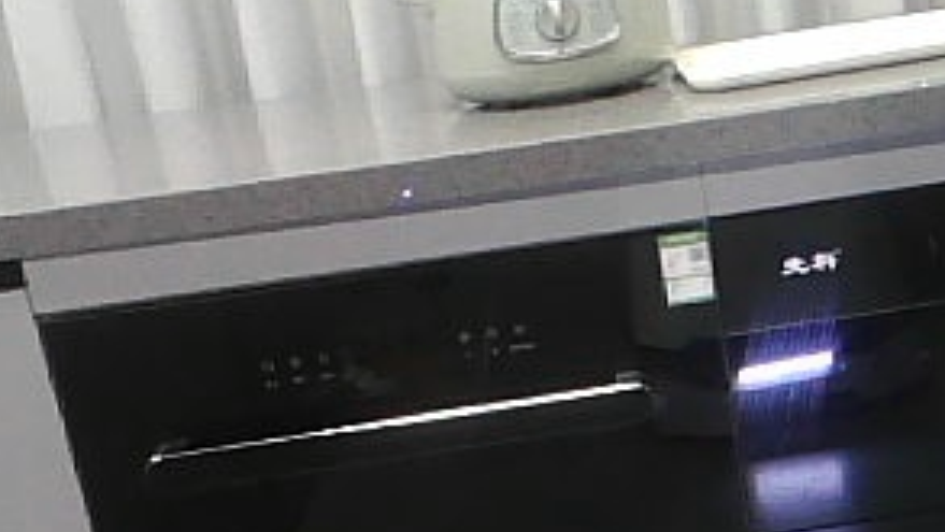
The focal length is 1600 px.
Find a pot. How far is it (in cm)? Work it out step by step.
Pixel: (559, 20)
Edge pixels: (433, 39), (666, 10)
Span in pixels = sqrt((666 - 433)**2 + (39 - 10)**2) = 235 px
True span ~ 23.0 cm
Distance from the camera = focal length * true span / span in pixels = 1600 * 23.0 / 235 = 156.6 cm
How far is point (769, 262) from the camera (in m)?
1.42
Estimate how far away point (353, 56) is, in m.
2.13
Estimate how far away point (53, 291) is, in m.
1.40
